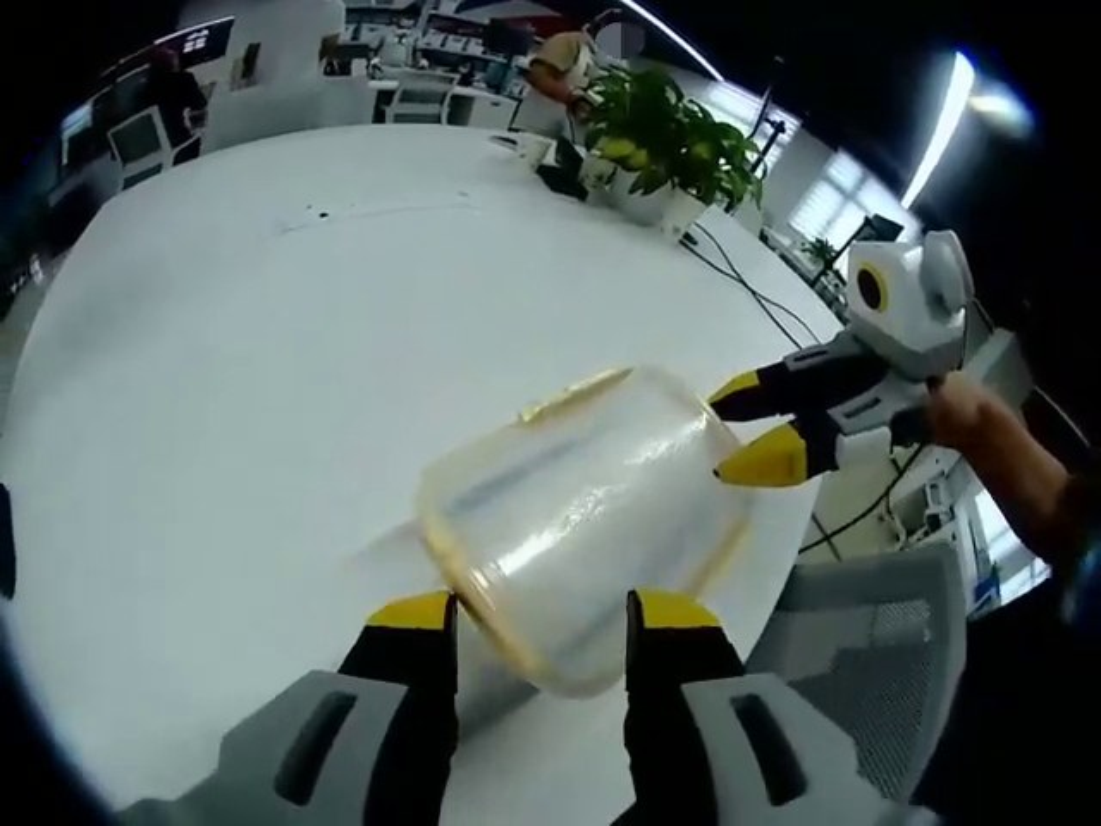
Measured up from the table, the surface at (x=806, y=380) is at 124 millimetres.
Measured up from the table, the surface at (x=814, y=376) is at 130 millimetres.
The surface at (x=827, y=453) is 128 millimetres above the table.
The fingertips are 68 millimetres off the table.
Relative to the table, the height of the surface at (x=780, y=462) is 109 millimetres.
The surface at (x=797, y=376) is 122 millimetres above the table.
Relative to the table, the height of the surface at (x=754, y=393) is 96 millimetres.
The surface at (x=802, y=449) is 121 millimetres above the table.
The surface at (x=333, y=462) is 0 millimetres above the table.
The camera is 191 millimetres above the table.
